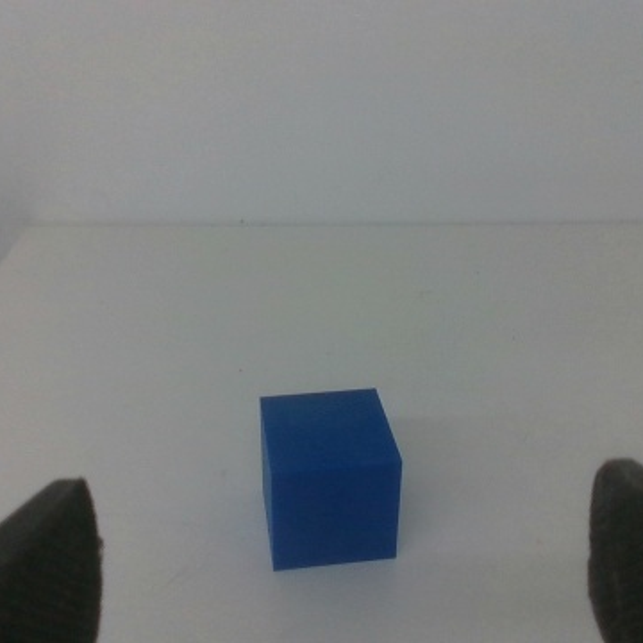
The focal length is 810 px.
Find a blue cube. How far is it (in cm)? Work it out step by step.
Location: (331, 456)
Endpoints: (325, 394), (338, 561)
Span in the image = √((338 − 325)² + (561 − 394)²) = 168 px
Actual span ≈ 6.9 cm
Distance from the camera = focal length × actual span ÷ span in the image = 810 × 6.9 ÷ 168 = 33.3 cm
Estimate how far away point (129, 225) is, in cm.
64.4
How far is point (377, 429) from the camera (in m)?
0.326
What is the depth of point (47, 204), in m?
0.628
